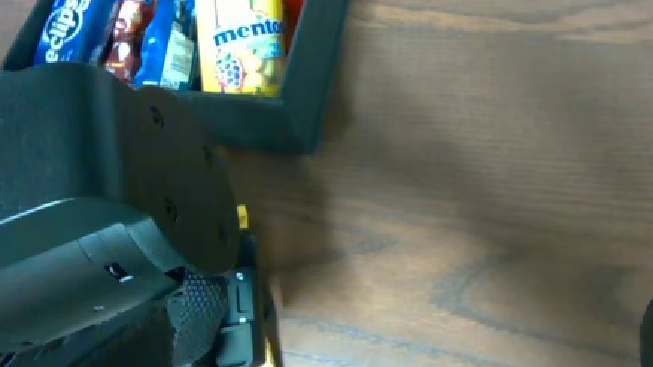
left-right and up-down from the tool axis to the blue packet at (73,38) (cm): 22.3 to the left / 1.2 up
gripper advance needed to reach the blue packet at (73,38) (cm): 25.8
